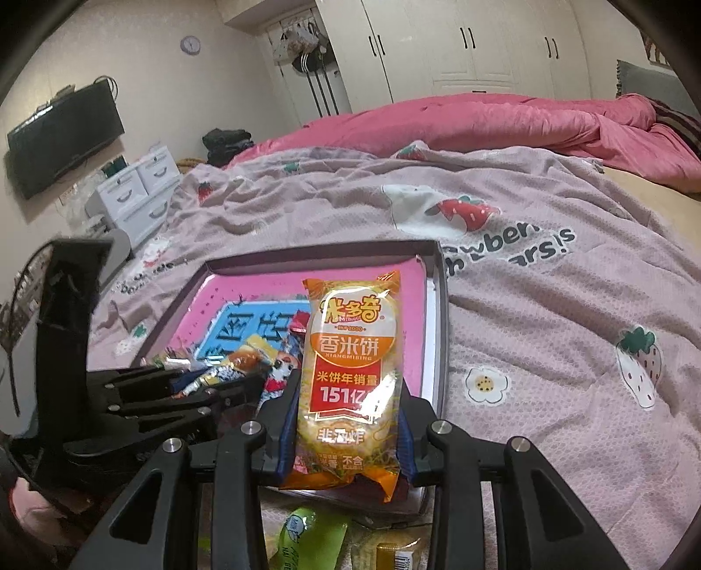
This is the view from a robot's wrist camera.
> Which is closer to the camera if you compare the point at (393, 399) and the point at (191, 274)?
the point at (393, 399)
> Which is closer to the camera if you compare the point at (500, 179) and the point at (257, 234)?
the point at (500, 179)
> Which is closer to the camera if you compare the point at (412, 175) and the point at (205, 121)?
the point at (412, 175)
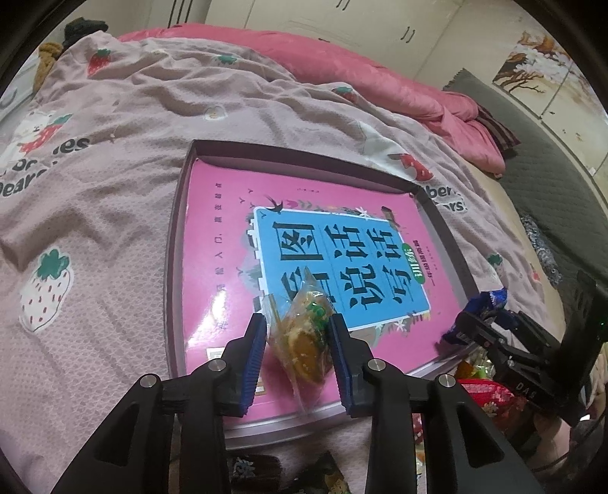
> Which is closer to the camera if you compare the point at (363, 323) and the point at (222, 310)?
the point at (222, 310)
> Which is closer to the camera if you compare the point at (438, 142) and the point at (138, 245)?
the point at (138, 245)
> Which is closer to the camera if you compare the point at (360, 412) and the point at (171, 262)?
the point at (360, 412)
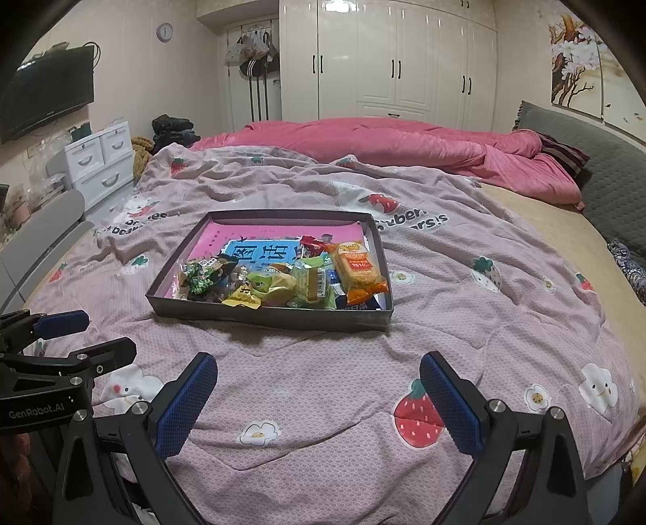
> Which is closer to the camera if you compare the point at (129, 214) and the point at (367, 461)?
the point at (367, 461)
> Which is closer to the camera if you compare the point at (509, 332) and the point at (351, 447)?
the point at (351, 447)
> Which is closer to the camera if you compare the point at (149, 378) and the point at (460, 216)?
the point at (149, 378)
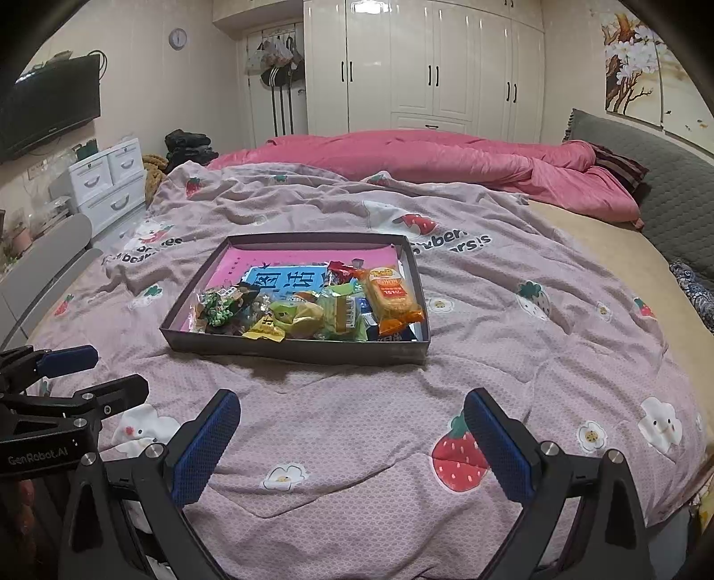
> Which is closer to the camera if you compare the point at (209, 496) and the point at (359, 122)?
the point at (209, 496)
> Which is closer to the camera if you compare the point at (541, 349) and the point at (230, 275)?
the point at (541, 349)
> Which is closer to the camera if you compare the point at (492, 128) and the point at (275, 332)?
the point at (275, 332)
